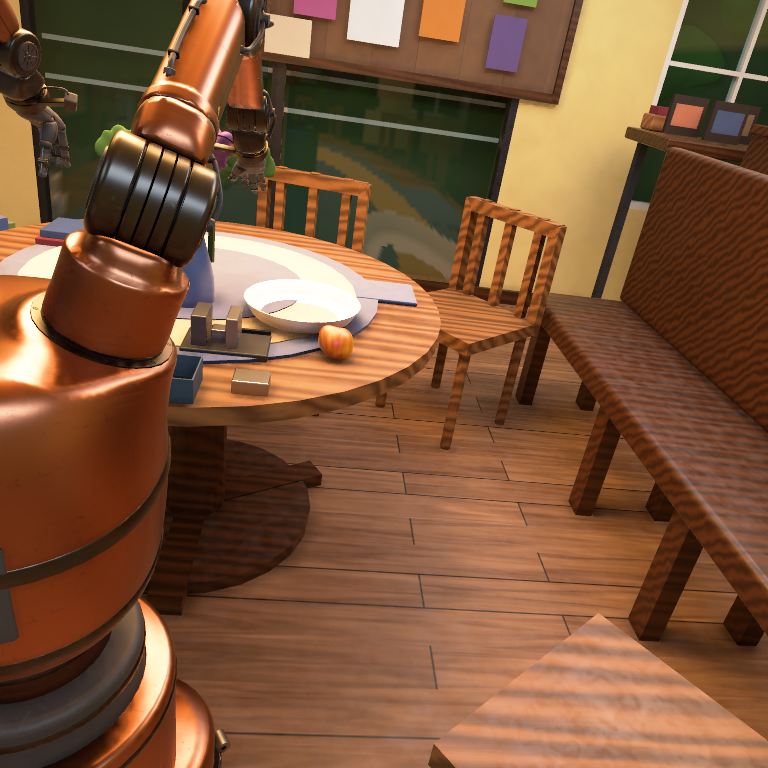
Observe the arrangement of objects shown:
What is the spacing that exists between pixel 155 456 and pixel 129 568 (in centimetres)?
13.3

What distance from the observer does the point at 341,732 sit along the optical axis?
146.8 cm

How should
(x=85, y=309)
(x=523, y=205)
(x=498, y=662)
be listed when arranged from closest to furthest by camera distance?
(x=85, y=309) → (x=498, y=662) → (x=523, y=205)

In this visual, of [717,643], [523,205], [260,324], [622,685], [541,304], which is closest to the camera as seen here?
[622,685]

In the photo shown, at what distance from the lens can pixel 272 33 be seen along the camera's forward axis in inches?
136.17

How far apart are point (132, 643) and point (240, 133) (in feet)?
2.774

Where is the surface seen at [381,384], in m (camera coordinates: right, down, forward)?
(-0.005, 0.001, 1.387)

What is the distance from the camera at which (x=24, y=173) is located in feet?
12.273

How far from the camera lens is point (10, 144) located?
12.025 feet

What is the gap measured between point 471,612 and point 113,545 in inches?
52.66

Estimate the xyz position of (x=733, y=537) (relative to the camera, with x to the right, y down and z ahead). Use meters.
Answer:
(0.776, 0.341, 1.452)

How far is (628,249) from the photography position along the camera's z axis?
4.194 meters

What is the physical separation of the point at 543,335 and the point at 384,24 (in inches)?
76.02

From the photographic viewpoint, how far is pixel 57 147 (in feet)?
3.864

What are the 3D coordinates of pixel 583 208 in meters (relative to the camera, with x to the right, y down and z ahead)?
(1.236, -1.087, 4.051)

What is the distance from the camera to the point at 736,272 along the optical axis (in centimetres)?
212.9

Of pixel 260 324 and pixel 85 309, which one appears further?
pixel 260 324

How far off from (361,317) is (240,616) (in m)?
0.844

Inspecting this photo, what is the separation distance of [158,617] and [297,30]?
3.285 meters

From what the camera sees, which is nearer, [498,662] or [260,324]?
[260,324]

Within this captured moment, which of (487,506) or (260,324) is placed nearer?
(260,324)

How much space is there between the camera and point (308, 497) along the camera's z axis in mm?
2134

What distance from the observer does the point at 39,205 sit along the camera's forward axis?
3.828m
